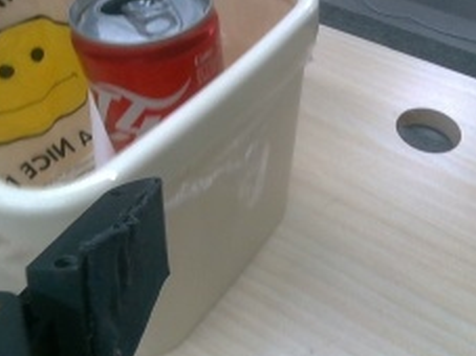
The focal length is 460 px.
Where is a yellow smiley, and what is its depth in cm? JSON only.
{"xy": [22, 82], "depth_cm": 25.4}
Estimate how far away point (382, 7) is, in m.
1.647
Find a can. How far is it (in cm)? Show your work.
Position in the image: (145, 24)
Edges: (87, 75), (218, 24)
Apparent span = √((218 - 87)² + (75 - 24)²) = 141 px
Real span ≈ 5.2 cm
Depth = focal length · real span / apparent span = 460 · 5.2 / 141 = 17.0 cm
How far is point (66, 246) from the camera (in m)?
0.069
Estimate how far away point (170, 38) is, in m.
0.159
